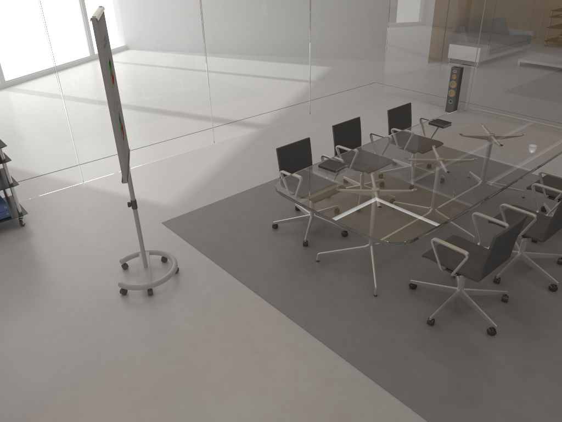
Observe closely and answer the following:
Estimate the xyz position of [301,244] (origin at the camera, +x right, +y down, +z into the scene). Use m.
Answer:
(0.19, 0.31, 4.50)

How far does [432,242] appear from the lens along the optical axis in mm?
3360

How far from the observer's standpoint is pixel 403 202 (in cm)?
365

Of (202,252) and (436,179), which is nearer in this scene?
(436,179)

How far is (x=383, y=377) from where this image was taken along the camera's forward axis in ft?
10.2

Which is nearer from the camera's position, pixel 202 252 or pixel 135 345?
pixel 135 345

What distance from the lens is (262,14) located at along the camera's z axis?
262 inches

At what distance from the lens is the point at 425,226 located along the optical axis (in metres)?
3.34

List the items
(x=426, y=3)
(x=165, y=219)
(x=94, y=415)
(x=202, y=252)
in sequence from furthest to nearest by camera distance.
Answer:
(x=426, y=3) > (x=165, y=219) > (x=202, y=252) > (x=94, y=415)

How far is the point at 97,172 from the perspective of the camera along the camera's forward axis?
5.89 metres

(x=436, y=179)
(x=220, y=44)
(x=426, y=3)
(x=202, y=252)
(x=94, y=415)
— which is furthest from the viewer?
(x=426, y=3)

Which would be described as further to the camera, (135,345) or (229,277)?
(229,277)

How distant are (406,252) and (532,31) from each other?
4.36 m

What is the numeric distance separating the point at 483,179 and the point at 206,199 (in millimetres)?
2845

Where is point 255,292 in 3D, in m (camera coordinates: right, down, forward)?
(-0.20, 0.65, 3.90)

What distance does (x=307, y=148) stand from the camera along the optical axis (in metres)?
4.70

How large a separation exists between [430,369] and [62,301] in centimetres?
280

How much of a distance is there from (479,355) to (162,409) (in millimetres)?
2080

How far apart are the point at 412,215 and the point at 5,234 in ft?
12.8

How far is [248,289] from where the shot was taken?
3.94 meters

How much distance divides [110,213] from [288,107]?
3518 mm

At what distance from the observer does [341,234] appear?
4635 mm

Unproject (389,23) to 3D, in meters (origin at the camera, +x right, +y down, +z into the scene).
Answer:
(1.88, -3.23, 8.38)
